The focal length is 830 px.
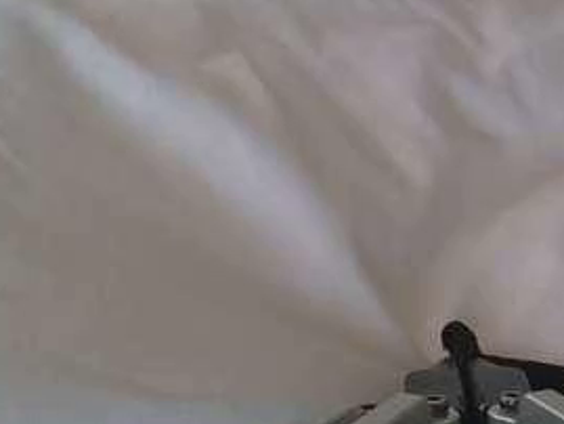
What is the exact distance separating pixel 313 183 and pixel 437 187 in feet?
0.19

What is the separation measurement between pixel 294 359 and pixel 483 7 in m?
0.35

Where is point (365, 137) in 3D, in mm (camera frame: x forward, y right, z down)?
(286, 29, -26)

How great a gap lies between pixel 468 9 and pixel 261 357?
1.110 ft

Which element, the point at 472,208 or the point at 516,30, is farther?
the point at 516,30

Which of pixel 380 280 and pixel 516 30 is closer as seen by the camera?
pixel 380 280

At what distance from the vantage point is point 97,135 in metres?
0.22

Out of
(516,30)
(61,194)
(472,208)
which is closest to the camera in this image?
(61,194)

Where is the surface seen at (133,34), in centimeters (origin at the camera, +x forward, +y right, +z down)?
(27.5, -4.7, -5.7)

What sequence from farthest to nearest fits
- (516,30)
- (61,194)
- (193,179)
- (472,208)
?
(516,30)
(472,208)
(193,179)
(61,194)

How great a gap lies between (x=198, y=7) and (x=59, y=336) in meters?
0.18

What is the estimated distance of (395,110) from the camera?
31.6 centimetres

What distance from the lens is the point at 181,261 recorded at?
7.56 inches

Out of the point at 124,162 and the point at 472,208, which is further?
the point at 472,208

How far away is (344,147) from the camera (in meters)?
0.27

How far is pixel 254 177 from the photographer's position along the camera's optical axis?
0.757ft

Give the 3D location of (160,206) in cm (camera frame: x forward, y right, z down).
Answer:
(20.3, -2.8, -0.1)

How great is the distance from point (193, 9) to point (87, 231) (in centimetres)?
15.2

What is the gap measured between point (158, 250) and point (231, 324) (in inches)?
0.93

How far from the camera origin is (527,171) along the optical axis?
12.54 inches

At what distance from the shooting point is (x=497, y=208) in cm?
28.6

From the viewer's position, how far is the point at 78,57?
0.25 m

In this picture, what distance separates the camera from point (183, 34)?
29.1 centimetres
